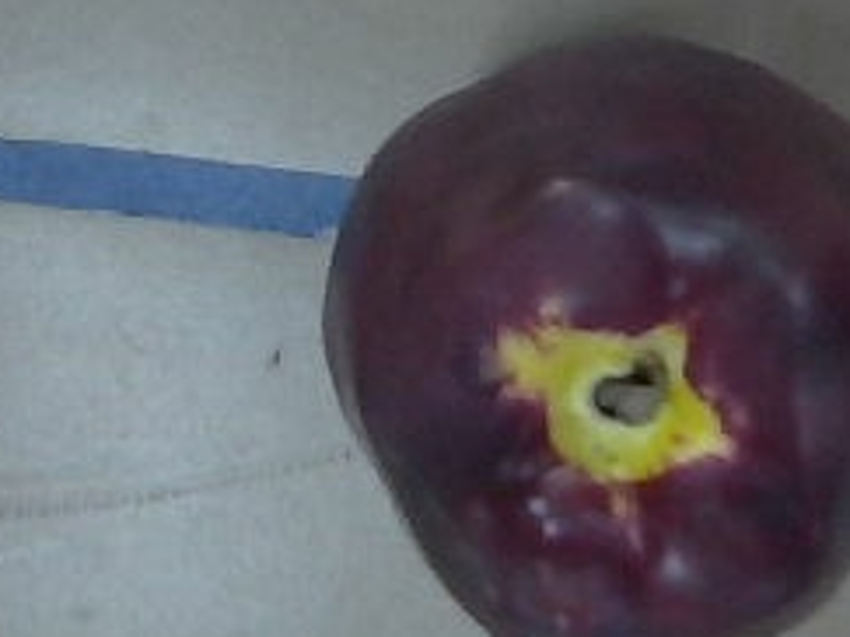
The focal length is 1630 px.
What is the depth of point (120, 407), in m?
0.250
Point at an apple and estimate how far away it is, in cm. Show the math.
Pixel: (627, 348)
Edge pixels: (507, 71), (786, 628)
Size in the image = √((786 − 507)² + (628 − 71)²) = 623 px
Actual size ≈ 7.1 cm
Depth = focal length × actual size / size in the image = 1630 × 7.1 / 623 = 18.6 cm
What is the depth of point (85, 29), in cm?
24.1
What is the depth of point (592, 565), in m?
0.175
